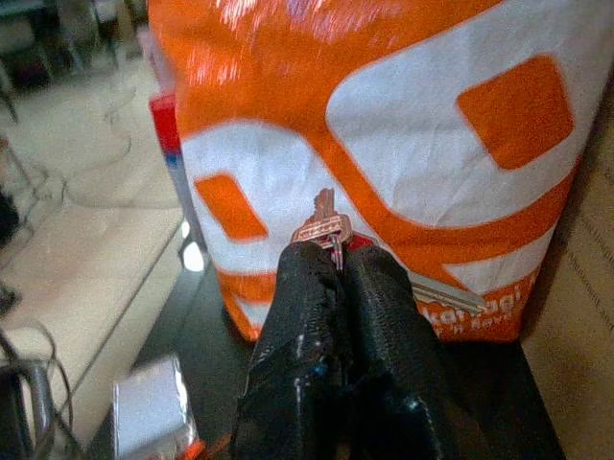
The camera sees the spot at pixel (540, 423) at a depth of 30cm.
Compared with the spot at pixel (562, 16), the spot at pixel (400, 149) is farther from the lens by 5cm.
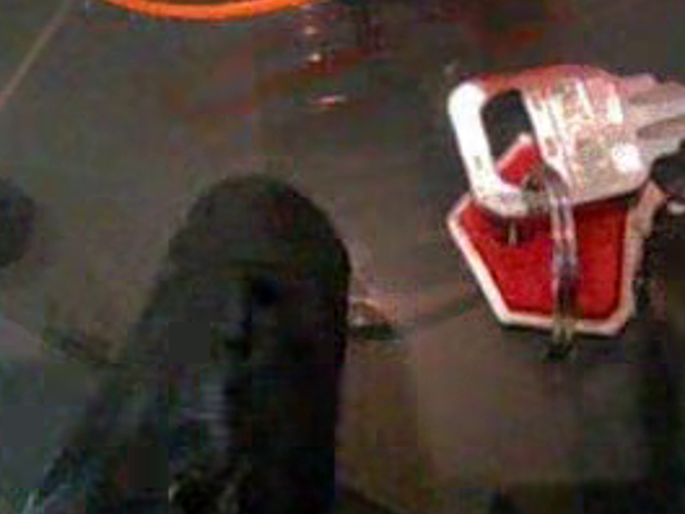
The camera sees the spot at pixel (146, 144) at a depth of 14cm.
